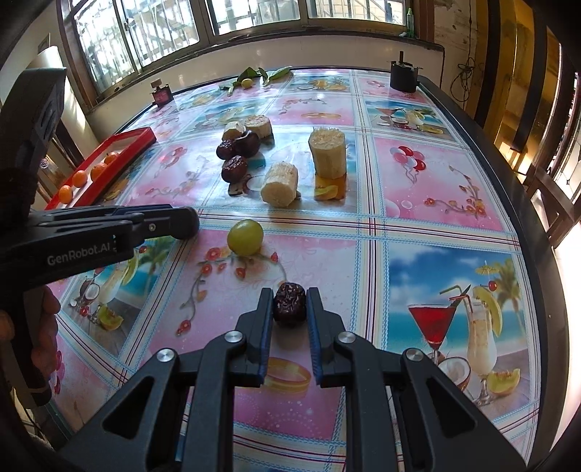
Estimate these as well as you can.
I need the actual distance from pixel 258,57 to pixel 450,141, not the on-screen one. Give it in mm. 1172
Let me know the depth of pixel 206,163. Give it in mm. 225
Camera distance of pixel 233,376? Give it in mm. 64
